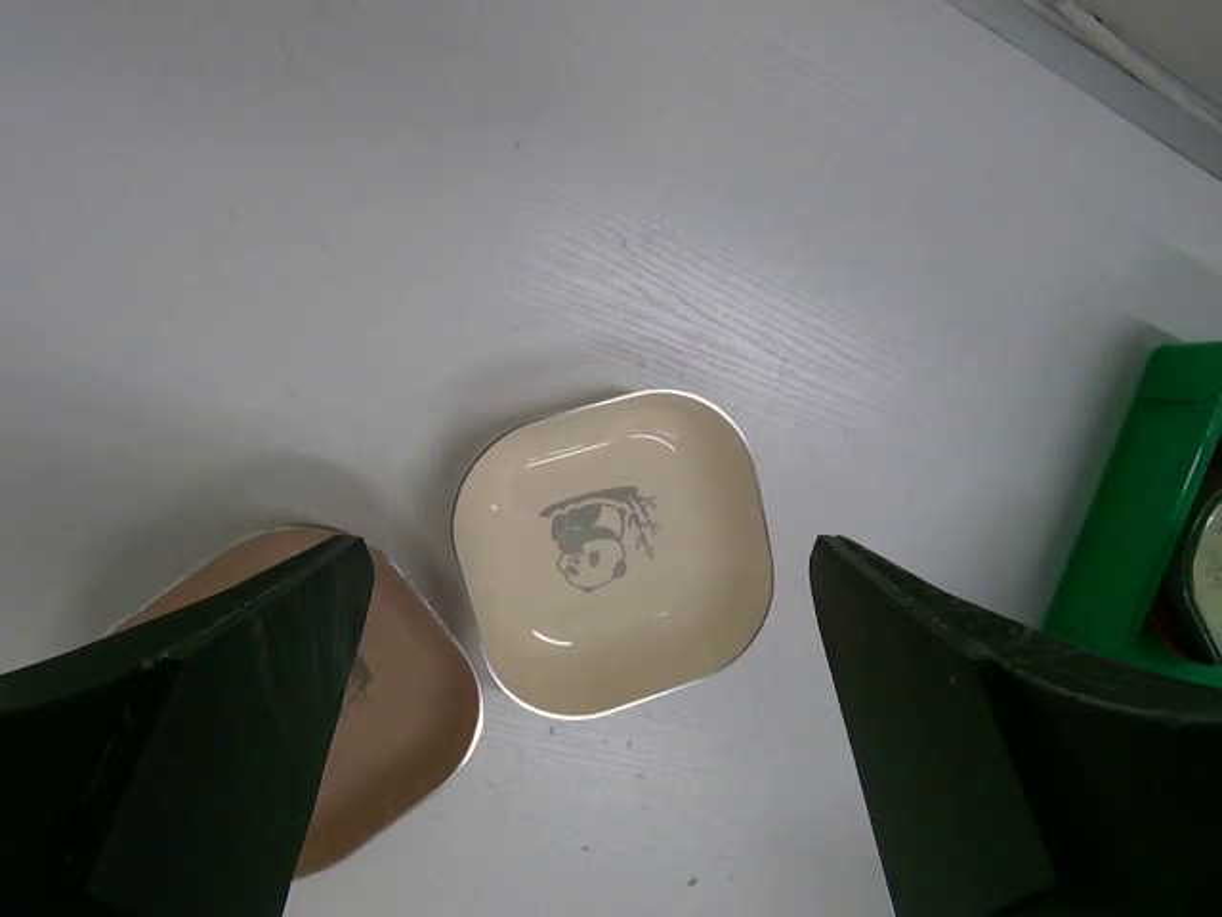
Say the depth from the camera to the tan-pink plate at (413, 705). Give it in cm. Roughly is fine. 36 centimetres.
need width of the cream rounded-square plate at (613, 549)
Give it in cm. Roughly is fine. 15 centimetres.
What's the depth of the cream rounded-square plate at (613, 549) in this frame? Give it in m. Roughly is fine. 0.37 metres.
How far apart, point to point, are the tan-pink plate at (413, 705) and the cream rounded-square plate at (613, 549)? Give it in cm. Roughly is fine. 12 centimetres.
